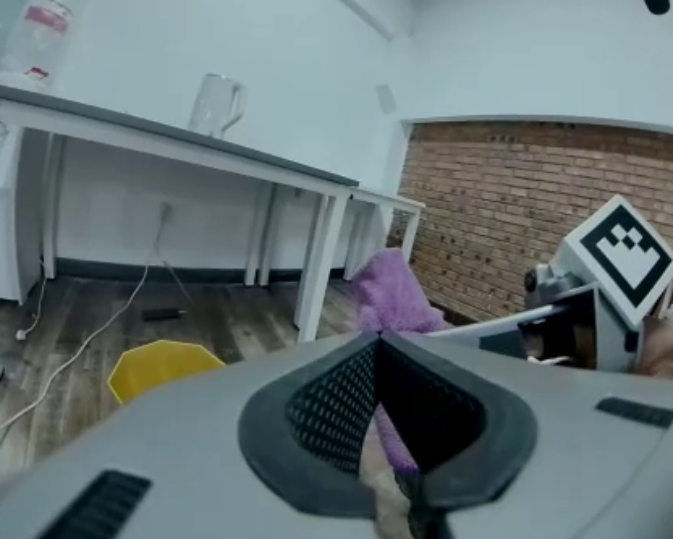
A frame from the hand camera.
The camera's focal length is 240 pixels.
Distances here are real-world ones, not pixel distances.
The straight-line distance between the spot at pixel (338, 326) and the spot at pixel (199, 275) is eighty-five centimetres.
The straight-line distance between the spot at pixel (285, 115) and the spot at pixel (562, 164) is one hundred seventy-two centimetres.
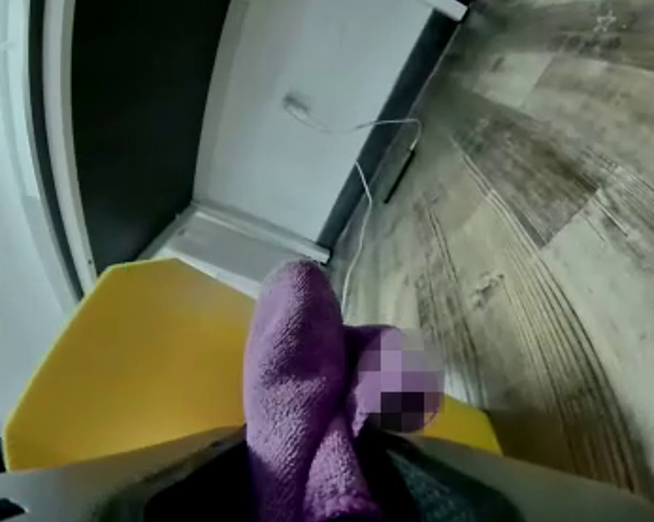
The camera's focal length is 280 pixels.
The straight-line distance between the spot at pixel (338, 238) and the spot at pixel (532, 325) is one hundred seventeen centimetres.
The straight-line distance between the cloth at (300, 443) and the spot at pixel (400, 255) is fifty-one centimetres.
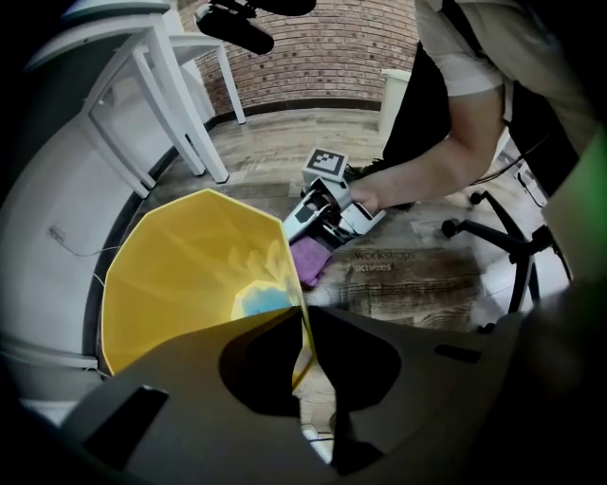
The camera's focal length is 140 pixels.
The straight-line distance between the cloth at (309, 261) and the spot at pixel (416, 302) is thirty-four centimetres.
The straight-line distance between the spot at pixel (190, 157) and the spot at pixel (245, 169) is thirty centimetres.
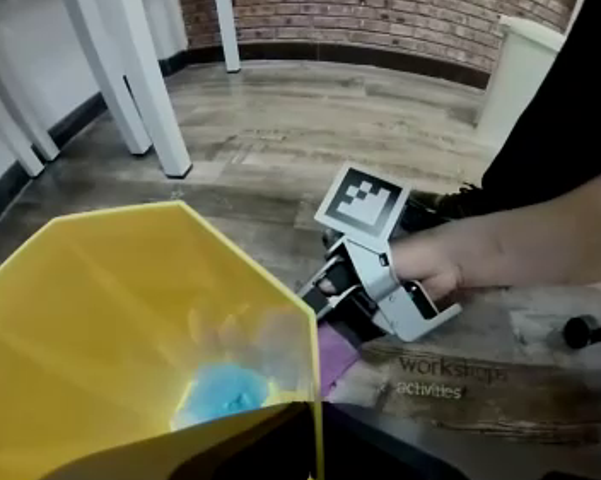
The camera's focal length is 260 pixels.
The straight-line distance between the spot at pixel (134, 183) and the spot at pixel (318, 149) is fifty centimetres.
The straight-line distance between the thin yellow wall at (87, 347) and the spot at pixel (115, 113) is seventy-three centimetres.
